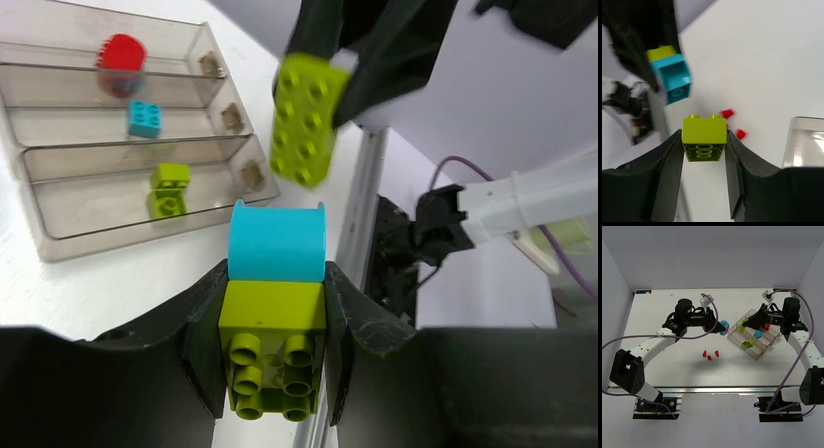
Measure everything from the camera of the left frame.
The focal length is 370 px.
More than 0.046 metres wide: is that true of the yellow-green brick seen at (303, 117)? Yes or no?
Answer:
no
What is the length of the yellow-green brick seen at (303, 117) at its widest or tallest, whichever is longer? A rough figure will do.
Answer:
0.06 metres
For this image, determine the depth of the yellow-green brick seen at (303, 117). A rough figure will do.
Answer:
0.18 metres
